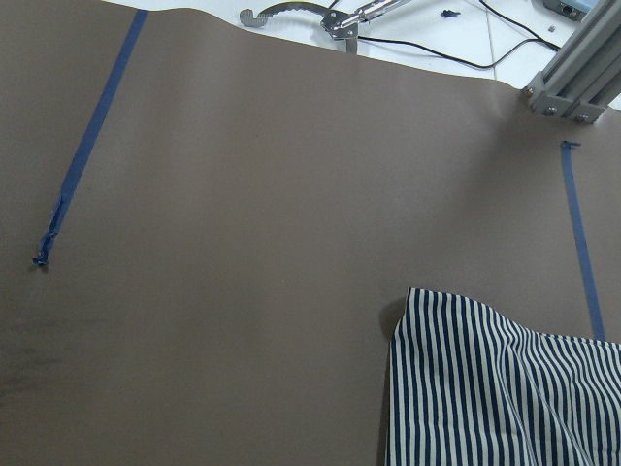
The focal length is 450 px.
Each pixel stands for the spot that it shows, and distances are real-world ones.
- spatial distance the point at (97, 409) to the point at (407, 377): 18.9 cm
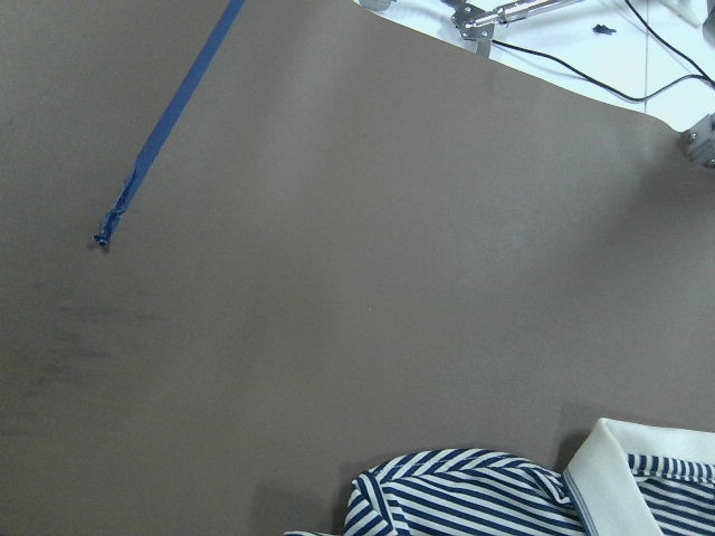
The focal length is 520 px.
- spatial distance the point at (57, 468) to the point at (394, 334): 18.3 cm
